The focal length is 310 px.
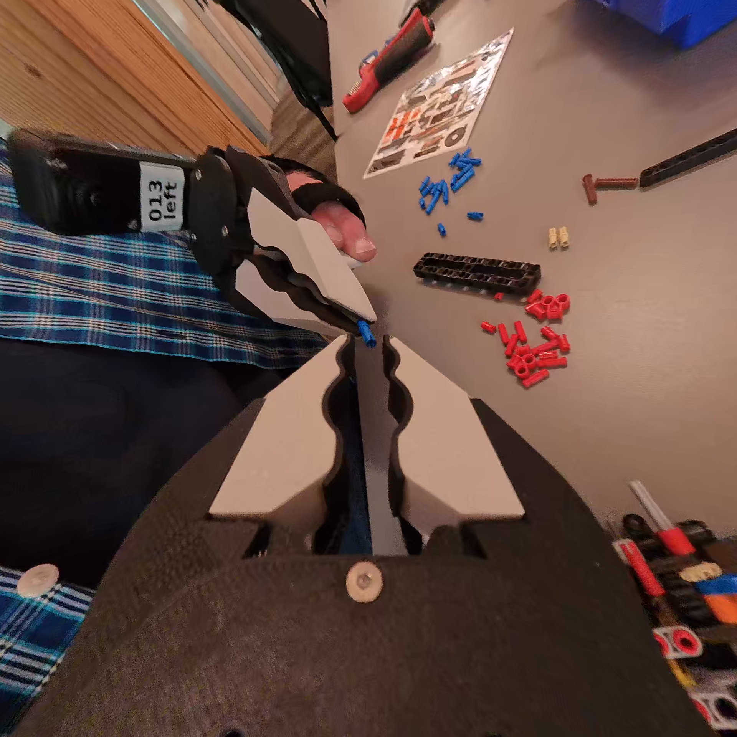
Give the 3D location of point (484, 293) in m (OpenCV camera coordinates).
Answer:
(0.089, -0.058, 0.239)

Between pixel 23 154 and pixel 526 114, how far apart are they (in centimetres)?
36.0

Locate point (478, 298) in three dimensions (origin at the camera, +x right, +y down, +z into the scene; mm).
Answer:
(85, -54, 240)

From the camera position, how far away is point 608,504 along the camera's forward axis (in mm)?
151

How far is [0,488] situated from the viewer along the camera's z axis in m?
0.141

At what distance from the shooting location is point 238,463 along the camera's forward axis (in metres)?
0.073

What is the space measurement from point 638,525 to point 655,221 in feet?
0.576

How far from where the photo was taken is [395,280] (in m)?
0.303

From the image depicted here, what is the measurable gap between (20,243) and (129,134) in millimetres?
344

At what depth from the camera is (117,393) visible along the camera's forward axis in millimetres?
187

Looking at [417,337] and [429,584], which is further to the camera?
[417,337]

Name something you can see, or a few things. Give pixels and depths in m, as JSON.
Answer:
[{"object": "blue pin", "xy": [367, 334], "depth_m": 0.154}, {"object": "sticker sheet", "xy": [438, 108], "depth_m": 0.374}]

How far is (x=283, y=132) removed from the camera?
3.606 metres

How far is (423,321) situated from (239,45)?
5523mm

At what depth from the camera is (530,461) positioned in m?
0.075

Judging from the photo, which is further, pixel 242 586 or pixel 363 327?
pixel 363 327

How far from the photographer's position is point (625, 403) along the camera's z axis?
0.531ft

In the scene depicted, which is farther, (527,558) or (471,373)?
(471,373)
